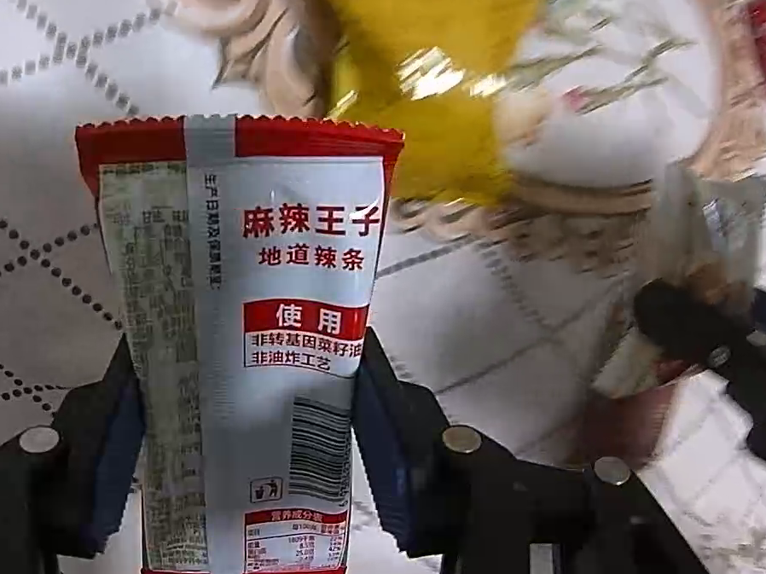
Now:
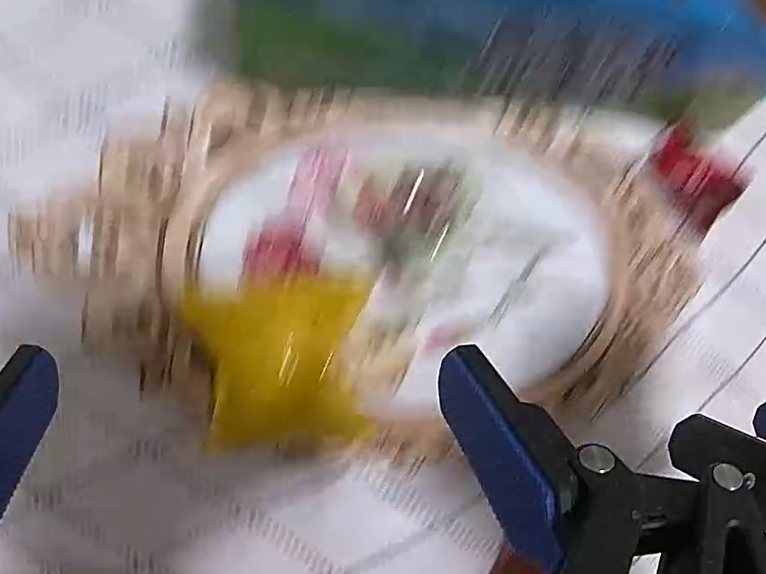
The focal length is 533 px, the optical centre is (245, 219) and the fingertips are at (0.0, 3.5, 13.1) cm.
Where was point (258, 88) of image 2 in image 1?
out of view
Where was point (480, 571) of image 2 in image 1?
[578, 405]
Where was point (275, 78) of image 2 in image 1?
out of view
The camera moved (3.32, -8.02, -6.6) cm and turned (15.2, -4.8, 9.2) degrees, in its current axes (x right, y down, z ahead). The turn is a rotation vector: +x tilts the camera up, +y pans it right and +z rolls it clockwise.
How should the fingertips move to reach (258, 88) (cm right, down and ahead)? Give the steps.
In image 1: out of view, so can't triangulate
Depth ~ 25.3 cm
Right of the camera ~ 0.6 cm
Down from the camera ~ -6.4 cm
From the fingertips = (right, down, depth) - fingertips = (0.6, -6.4, 25.3) - (0.0, 3.5, 13.1) = (0.6, -9.9, 12.2) cm
If I closed now, would that point be between the fingertips? no
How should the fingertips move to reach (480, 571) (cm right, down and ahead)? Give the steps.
In image 1: (578, 405)
Lens distortion: large, but it mostly cancels out here
Without the rotation = (578, 405) rotated by (-15.2, 4.8, -9.2) degrees = (739, 528)
Parallax in x = 739 - 480 = 259 px
Pixels from centre = 739 - 245 = 494 px
Depth = (focal length * move right - pixels from centre * move ahead) / parallax = (533 * 3.32 - 494 * (-6.6)) / 259 = (1769.56 - (-3260.4)) / 259 = 5029.96 / 259 = 19.4 cm
Right of the camera ~ 11.1 cm
Down from the camera ~ 16.6 cm
From the fingertips = (right, down, depth) - fingertips = (11.1, 16.6, 19.4) - (0.0, 3.5, 13.1) = (11.1, 13.1, 6.3) cm
If I closed now, would that point be between the fingertips? no
